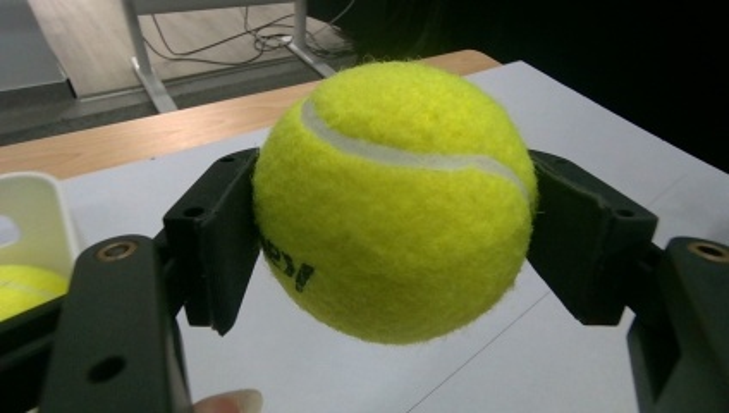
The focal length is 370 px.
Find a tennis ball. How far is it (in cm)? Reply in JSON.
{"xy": [396, 181], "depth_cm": 7.2}
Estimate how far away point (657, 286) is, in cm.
7.2
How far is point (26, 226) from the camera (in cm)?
20.8
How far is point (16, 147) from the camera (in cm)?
36.3
